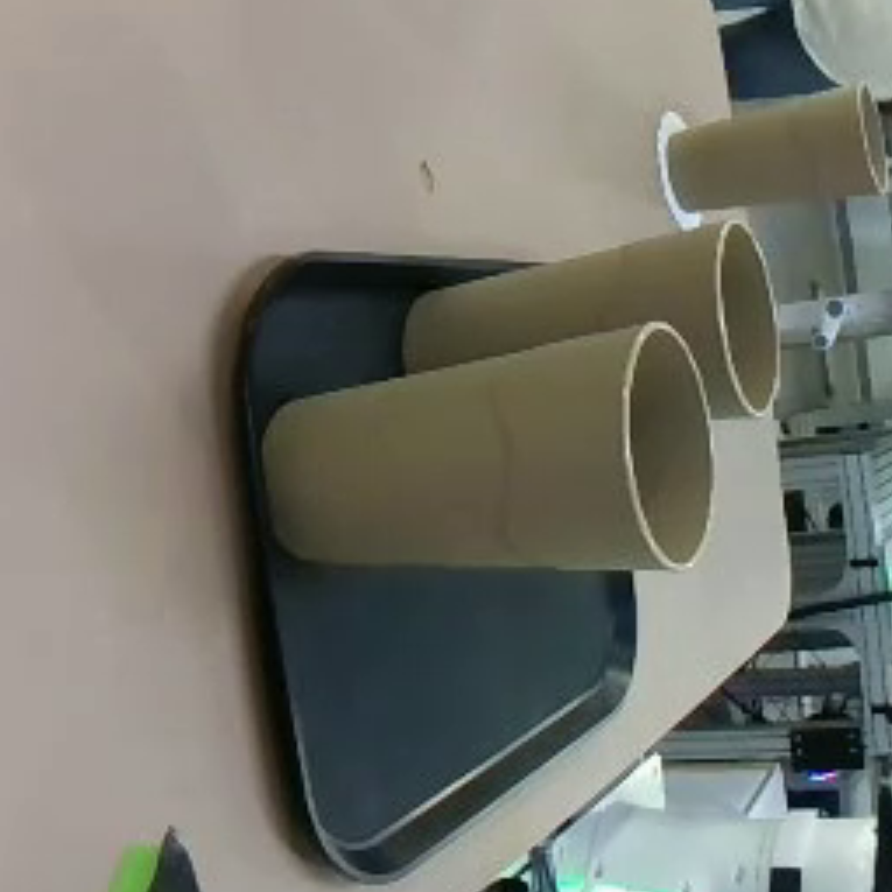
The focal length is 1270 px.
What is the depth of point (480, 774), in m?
0.598
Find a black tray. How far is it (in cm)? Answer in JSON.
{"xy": [428, 683], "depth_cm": 57.0}
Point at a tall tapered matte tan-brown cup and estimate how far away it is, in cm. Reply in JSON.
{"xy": [561, 456], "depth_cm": 41.0}
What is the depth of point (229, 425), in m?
0.469
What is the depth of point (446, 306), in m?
0.579
